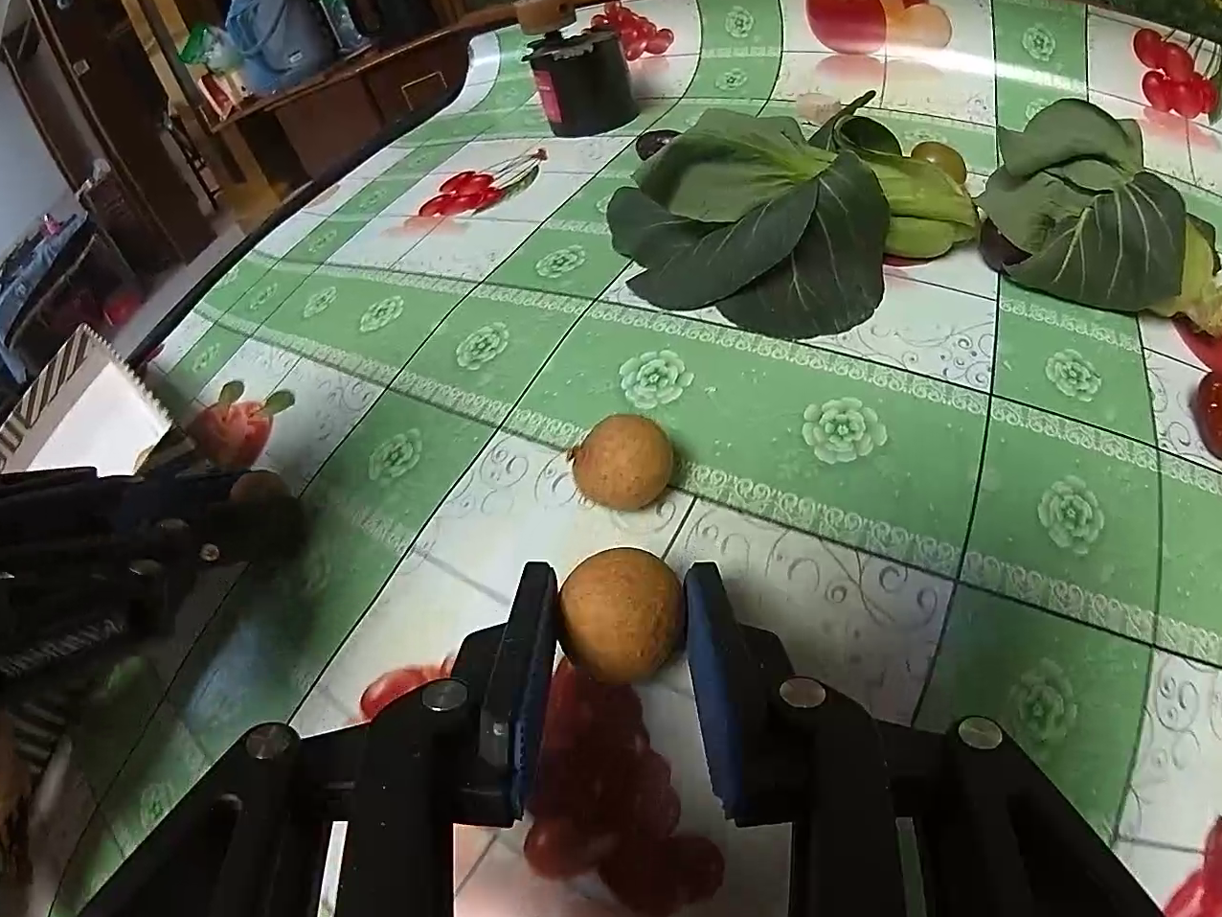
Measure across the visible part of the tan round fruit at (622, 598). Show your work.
Physical span ~ 2.7 cm
Edges: (622, 547), (622, 683)
Span in pixels = 683 - 547 = 136 px
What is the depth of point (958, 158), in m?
0.194
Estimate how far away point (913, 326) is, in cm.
16.7
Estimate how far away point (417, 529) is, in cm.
16.4
